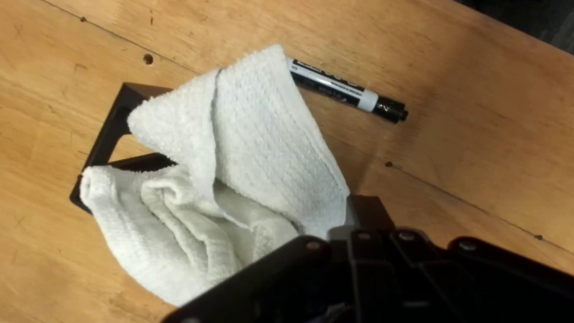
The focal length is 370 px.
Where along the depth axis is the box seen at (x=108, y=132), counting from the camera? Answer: 21.6 centimetres
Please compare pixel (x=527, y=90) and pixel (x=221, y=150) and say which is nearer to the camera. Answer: pixel (x=221, y=150)
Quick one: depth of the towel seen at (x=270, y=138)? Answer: 19.2 centimetres
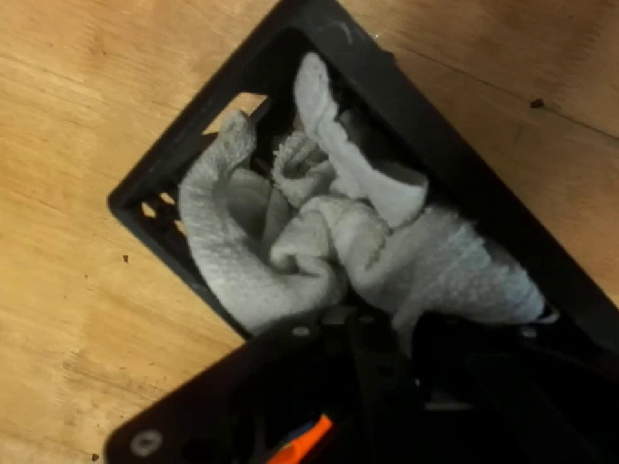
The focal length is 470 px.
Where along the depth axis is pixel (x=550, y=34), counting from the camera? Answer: 23.0 centimetres
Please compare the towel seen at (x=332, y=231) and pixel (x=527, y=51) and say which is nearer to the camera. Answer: the towel seen at (x=332, y=231)
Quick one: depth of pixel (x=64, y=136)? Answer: 25.5 centimetres
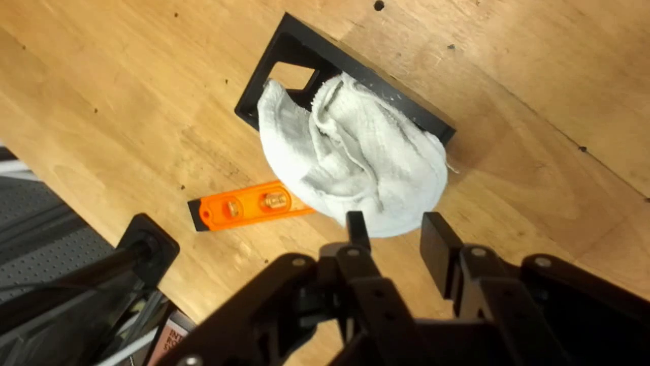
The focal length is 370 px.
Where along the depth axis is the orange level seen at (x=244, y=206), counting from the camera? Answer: 41.9 centimetres
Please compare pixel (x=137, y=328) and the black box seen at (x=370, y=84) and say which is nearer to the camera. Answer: the black box seen at (x=370, y=84)
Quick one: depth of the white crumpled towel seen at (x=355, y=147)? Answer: 25.7 centimetres
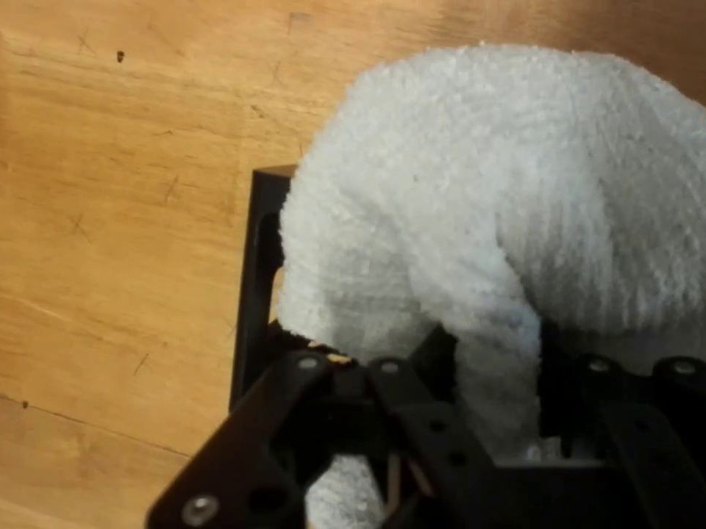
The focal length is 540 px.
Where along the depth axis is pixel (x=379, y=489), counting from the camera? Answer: 12.0 centimetres
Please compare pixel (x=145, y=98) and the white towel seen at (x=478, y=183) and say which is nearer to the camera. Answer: the white towel seen at (x=478, y=183)
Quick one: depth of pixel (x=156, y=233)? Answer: 31.5 centimetres
